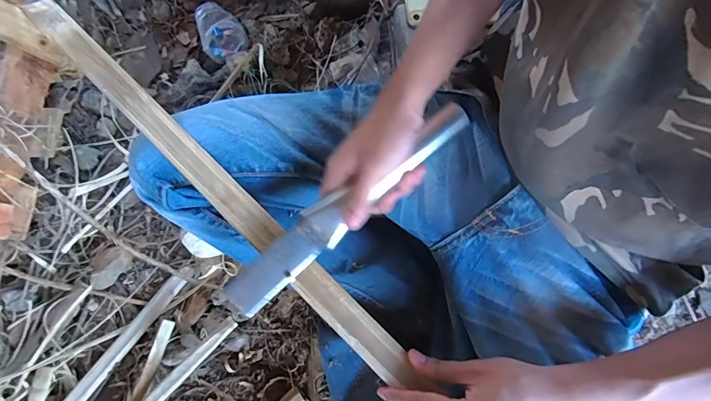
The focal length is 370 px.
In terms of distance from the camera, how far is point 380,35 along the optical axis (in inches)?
25.34

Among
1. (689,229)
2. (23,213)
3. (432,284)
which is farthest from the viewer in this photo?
(23,213)

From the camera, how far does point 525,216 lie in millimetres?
326

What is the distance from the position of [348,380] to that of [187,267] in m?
0.294

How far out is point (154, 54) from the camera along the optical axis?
647 millimetres

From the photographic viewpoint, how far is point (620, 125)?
0.870ft

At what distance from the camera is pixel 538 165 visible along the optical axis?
0.955 feet

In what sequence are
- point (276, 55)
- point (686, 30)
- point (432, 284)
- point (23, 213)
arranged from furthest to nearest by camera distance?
point (276, 55)
point (23, 213)
point (432, 284)
point (686, 30)

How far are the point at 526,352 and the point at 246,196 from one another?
0.303 metres

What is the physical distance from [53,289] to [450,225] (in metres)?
0.572

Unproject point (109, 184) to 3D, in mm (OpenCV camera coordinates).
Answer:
(-388, -26, 589)

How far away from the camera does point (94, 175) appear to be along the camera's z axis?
0.598m

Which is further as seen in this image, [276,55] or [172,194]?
[276,55]

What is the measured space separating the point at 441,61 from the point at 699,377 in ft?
1.046

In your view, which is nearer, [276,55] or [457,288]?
[457,288]

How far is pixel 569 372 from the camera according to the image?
308mm

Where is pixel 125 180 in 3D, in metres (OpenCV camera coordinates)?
(-0.370, -0.031, 0.600)

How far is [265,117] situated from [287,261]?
150 mm

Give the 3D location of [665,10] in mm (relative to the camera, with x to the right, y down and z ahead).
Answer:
(163, -100, 196)

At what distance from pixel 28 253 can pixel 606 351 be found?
73.4cm

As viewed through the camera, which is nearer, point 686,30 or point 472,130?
point 686,30

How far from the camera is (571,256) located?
1.091 ft

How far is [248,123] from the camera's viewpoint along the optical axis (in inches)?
14.86
